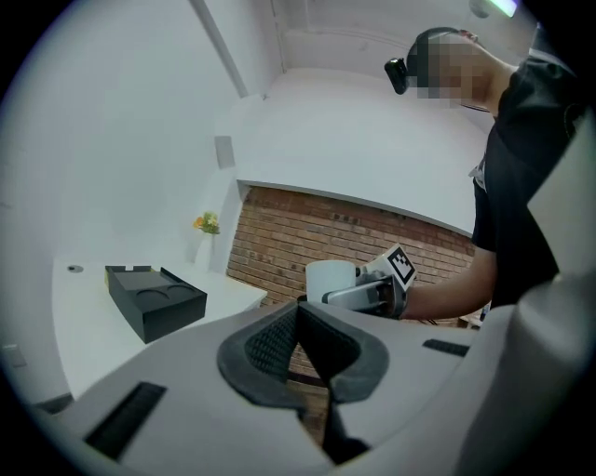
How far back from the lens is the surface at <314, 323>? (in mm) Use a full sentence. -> The camera is separated from the surface at <314, 323> by 86 millimeters.
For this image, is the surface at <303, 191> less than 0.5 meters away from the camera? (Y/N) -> N.
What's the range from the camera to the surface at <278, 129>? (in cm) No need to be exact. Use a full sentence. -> The depth of the surface at <278, 129> is 93 centimeters.
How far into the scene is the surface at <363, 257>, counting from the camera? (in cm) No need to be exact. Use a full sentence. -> In camera coordinates, the surface at <363, 257> has a depth of 90 centimeters.
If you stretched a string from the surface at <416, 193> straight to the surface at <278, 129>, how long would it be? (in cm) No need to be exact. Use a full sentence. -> Going straight from the surface at <416, 193> to the surface at <278, 129> covers 111 centimeters.
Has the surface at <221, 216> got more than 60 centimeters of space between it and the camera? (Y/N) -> Y.
